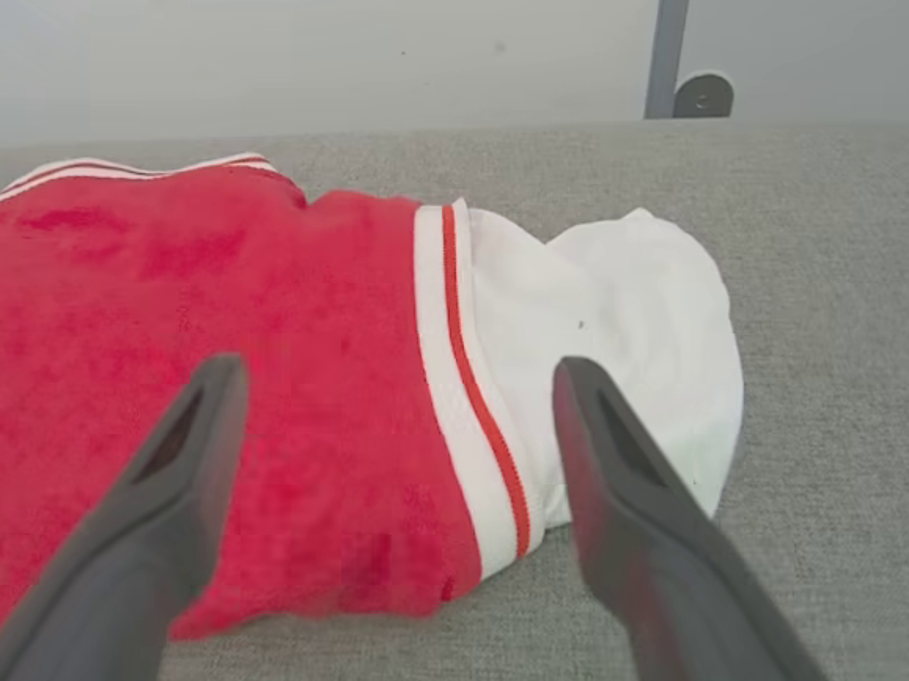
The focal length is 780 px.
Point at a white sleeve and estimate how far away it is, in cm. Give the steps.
Position in the image: (604, 294)
Endpoints: (487, 370), (736, 348)
Apparent span = sqrt((736 - 487)**2 + (370 - 348)**2) = 250 px
Real span ~ 6.2 cm
Distance from the camera = focal length * real span / apparent span = 780 * 6.2 / 250 = 19.3 cm
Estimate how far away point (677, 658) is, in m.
0.067
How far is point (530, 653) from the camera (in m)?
0.168
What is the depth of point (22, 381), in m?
0.202
